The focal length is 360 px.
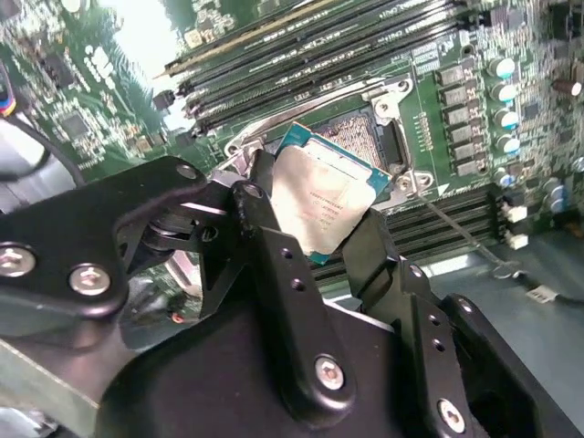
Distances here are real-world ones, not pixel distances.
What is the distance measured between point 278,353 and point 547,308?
0.610 feet

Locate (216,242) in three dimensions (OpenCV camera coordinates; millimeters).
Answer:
(-23, 8, 110)

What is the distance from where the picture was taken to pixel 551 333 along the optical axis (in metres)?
0.18

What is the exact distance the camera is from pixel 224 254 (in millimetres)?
111

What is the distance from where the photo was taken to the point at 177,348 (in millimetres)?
63

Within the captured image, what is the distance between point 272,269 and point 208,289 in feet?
0.11

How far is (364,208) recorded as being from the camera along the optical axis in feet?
0.49

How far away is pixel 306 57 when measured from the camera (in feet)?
0.56

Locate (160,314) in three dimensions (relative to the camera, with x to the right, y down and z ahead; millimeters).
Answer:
(-106, 80, 293)

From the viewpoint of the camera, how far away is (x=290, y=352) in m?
0.06

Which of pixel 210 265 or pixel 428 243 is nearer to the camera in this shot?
pixel 210 265

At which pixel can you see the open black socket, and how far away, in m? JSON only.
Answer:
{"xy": [365, 123], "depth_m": 0.187}

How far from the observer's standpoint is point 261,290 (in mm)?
80

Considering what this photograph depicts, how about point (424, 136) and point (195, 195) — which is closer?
point (195, 195)

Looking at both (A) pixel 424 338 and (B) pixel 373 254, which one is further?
(B) pixel 373 254

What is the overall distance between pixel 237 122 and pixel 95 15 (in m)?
0.08

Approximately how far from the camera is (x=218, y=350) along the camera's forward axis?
65 millimetres

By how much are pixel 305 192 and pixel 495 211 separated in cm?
12.6

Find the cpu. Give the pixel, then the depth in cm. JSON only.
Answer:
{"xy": [319, 203], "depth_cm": 15.0}
